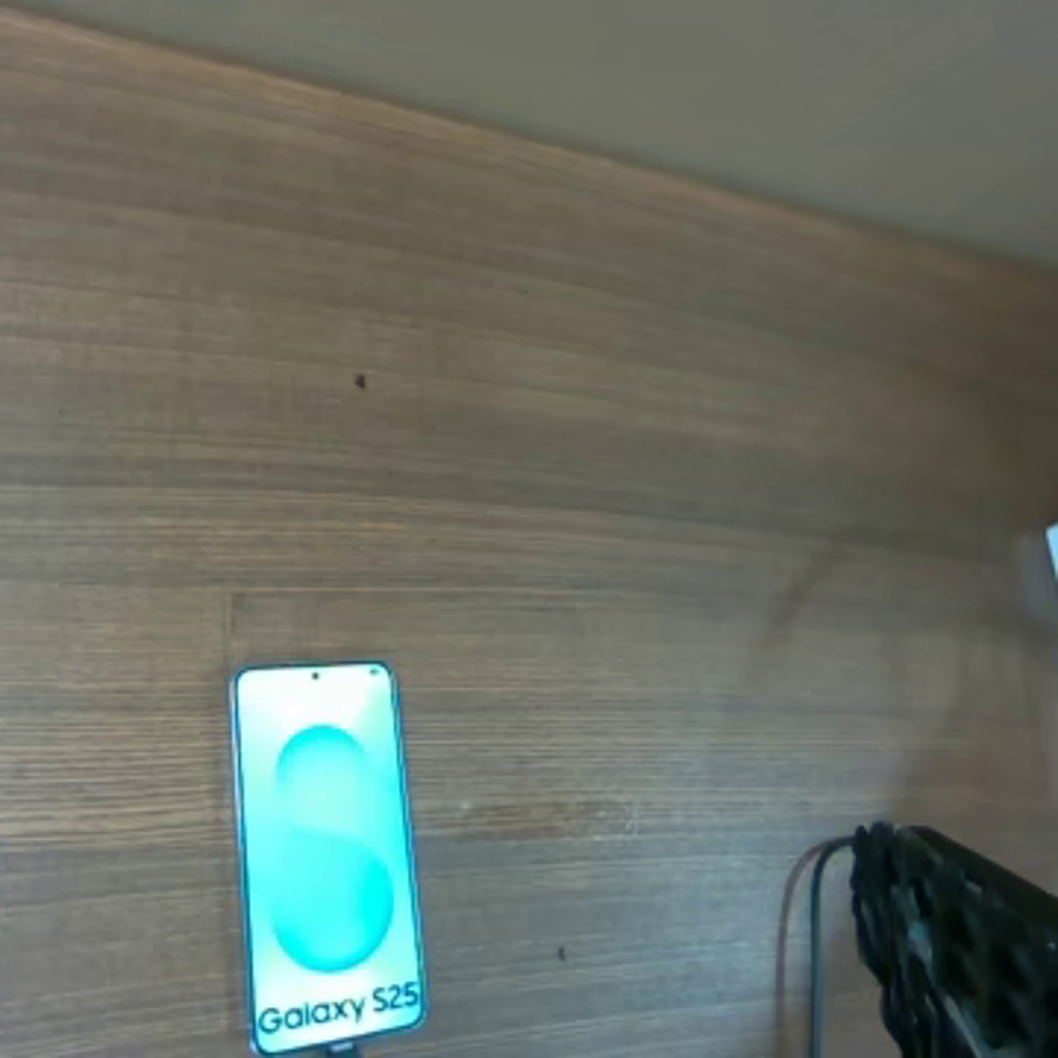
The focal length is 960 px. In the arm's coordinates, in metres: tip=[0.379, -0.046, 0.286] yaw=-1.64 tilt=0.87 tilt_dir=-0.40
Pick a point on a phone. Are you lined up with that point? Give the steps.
Phone: at (327, 841)
Going straight down, the gripper lands at: (147, 878)
Error right in the image ≈ 0.067 m
Error up in the image ≈ 0.014 m
Image right, in the arm's axes = (cos(yaw), sin(yaw)) = (cos(-1.64), sin(-1.64)) = (-0.069, -0.998)
Image up, in the arm's axes = (-sin(yaw), cos(yaw)) = (0.998, -0.069)
Move = error right × image right + error up × image up = 0.067 × (-0.069, -0.998) + 0.014 × (0.998, -0.069) = (0.009, -0.068) m
New position = tip + move = (0.379, -0.046) + (0.009, -0.068) = (0.388, -0.114) m
Distance to move = √(0.009² + (-0.068)²) = 0.069 m
Lined up (within 0.02 m)? 0.069 ≥ 0.02, so no
